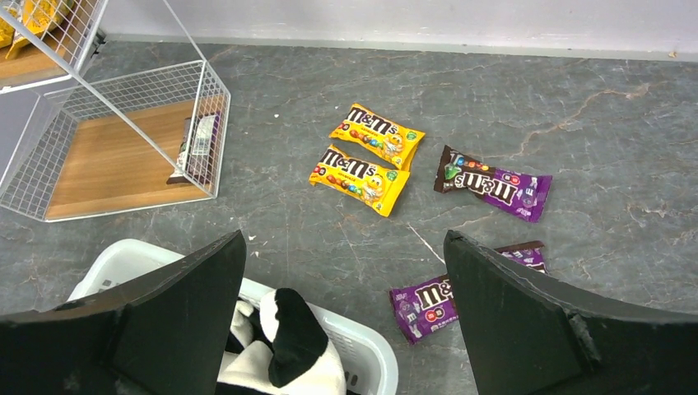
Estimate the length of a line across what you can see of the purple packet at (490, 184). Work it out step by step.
Physical size: about 12.6 cm
Edge pixels: (438, 169), (545, 200)
Size in the image = sqrt((545 - 438)^2 + (200 - 169)^2) = 111 px
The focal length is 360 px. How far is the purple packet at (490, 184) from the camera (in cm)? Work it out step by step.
Depth = focal length * physical size / size in the image = 360 * 12.6 / 111 = 40.9 cm
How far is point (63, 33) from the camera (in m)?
0.311
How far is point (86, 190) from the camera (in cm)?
56.5
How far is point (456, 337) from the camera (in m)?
0.382
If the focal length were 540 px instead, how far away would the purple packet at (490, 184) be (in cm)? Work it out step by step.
Depth = focal length * physical size / size in the image = 540 * 12.6 / 111 = 61.3 cm
